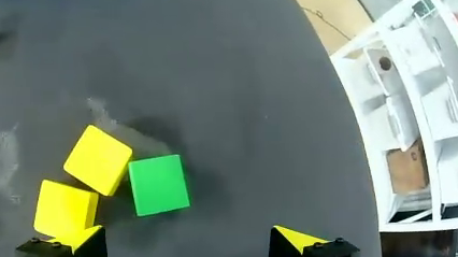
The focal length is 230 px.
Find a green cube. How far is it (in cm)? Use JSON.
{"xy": [158, 184], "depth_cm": 11.8}
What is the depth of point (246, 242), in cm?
15.0
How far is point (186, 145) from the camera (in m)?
0.154
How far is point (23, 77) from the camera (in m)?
0.135
